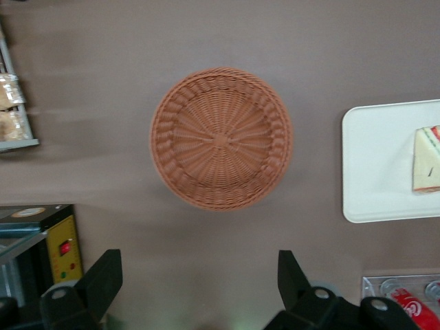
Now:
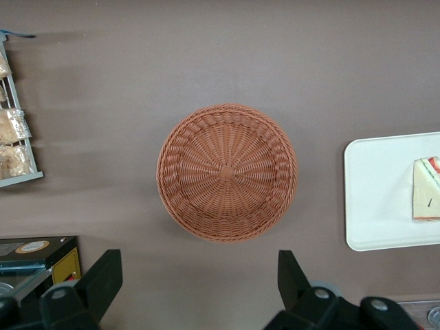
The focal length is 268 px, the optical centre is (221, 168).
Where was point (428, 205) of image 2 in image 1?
[429, 175]
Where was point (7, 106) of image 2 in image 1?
[1, 71]
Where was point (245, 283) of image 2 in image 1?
[239, 254]
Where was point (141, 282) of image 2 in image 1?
[136, 252]
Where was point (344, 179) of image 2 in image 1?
[341, 149]
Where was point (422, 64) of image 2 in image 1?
[428, 26]
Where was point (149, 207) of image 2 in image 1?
[144, 176]
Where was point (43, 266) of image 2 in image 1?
[38, 229]
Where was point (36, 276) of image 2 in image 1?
[30, 237]
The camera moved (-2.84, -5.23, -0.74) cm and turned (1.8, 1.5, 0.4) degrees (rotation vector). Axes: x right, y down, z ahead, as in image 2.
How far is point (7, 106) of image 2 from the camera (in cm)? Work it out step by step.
Match in image 1: (1, 71)
Lens distortion: small
Without the rotation = (1, 71) rotated by (-1.8, -1.5, -0.4) degrees = (-9, 80)
Parallax in y = 80 - 106 = -26 px
Pixels from centre = 80 - 168 = -88 px
Depth = (focal length * move down - pixels from centre * move ahead) / parallax = (268 * (-5.23) - (-88) * (-0.74)) / (-26) = (-1401.64 - 65.12) / (-26) = -1466.76 / (-26) = 56.4 cm
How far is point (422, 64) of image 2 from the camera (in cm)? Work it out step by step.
Match in image 1: (428, 26)
Lens distortion: small
Without the rotation = (428, 26) rotated by (-1.8, -1.5, -0.4) degrees = (413, 38)
Parallax in y = 38 - 64 = -26 px
Pixels from centre = 38 - 168 = -130 px
Depth = (focal length * move down - pixels from centre * move ahead) / parallax = (268 * (-5.23) - (-130) * (-0.74)) / (-26) = (-1401.64 - 96.2) / (-26) = -1497.84 / (-26) = 57.6 cm
